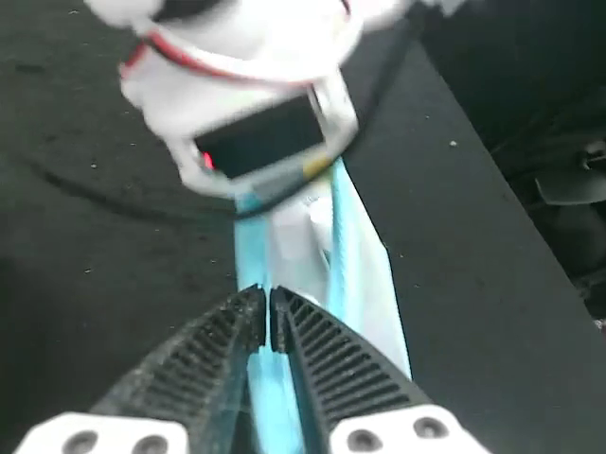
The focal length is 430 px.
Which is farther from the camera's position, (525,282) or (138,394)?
(525,282)

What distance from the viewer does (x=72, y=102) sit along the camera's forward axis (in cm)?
28.7

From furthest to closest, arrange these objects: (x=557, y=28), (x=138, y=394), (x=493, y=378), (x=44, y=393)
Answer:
(x=557, y=28) > (x=493, y=378) > (x=44, y=393) > (x=138, y=394)

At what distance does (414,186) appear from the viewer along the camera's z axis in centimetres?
40.2

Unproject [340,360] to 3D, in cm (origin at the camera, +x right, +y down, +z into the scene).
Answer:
(1.0, 3.1, 9.7)

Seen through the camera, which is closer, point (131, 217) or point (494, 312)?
point (131, 217)

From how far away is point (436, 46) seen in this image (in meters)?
0.656

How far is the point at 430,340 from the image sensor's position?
337 mm

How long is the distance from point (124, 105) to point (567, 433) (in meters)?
0.437

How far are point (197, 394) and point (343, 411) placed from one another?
0.029 metres

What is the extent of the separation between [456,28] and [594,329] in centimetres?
43.7

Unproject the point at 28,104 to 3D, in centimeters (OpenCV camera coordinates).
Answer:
(-17.1, -7.6, 27.4)

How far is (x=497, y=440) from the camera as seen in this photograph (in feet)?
1.069

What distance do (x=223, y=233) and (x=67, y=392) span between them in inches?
5.04

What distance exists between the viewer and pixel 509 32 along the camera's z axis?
567mm

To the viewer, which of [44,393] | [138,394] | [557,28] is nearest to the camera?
[138,394]

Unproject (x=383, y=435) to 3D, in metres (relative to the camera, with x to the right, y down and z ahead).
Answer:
(0.015, 0.037, 0.074)

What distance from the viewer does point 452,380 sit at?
33.0 cm

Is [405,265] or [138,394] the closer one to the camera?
[138,394]

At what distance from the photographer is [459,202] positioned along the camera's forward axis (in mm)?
420

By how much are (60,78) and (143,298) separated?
0.163 metres

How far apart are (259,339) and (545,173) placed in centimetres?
70.2

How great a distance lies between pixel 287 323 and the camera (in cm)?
11.8
